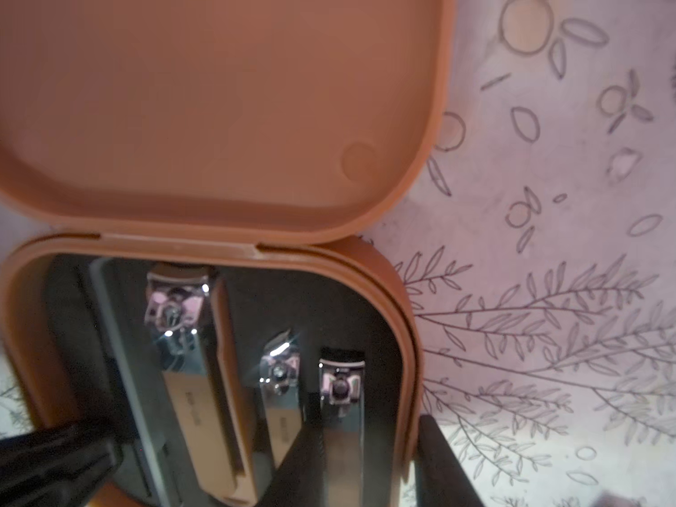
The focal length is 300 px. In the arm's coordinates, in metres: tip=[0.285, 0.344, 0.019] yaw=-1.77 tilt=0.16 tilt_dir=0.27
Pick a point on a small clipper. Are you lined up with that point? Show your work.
Small clipper: pixel (340, 375)
Going straight down, the gripper lands at: (369, 438)
Offset right in the image: about -0.007 m
Offset up in the image: about 0.026 m
Image right, in the arm's axes = (cos(yaw), sin(yaw)) = (cos(-1.77), sin(-1.77)) = (-0.198, -0.980)
Image up, in the arm's axes = (-sin(yaw), cos(yaw)) = (0.980, -0.198)
Move = offset right * image right + offset up * image up = -0.007 * (-0.198, -0.980) + 0.026 * (0.980, -0.198) = (0.027, 0.002) m
Goal = tip + move = (0.285, 0.344) + (0.027, 0.002) = (0.312, 0.346) m
Distance to move = sqrt(0.027^2 + 0.002^2) = 0.027 m
Lined up (within 0.02 m)? 0.027 >= 0.02, so no
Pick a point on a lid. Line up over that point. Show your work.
Lid: pixel (226, 120)
Going straight down, the gripper lands at: (369, 438)
Offset right in the image: about -0.033 m
Offset up in the image: about 0.085 m
Image right, in the arm's axes = (cos(yaw), sin(yaw)) = (cos(-1.77), sin(-1.77)) = (-0.198, -0.980)
Image up, in the arm's axes = (-sin(yaw), cos(yaw)) = (0.980, -0.198)
Move = offset right * image right + offset up * image up = -0.033 * (-0.198, -0.980) + 0.085 * (0.980, -0.198) = (0.090, 0.016) m
Goal = tip + move = (0.285, 0.344) + (0.090, 0.016) = (0.375, 0.360) m
Distance to move = sqrt(0.090^2 + 0.016^2) = 0.091 m
Lined up before the move (within 0.02 m)? 0.091 >= 0.02, so no
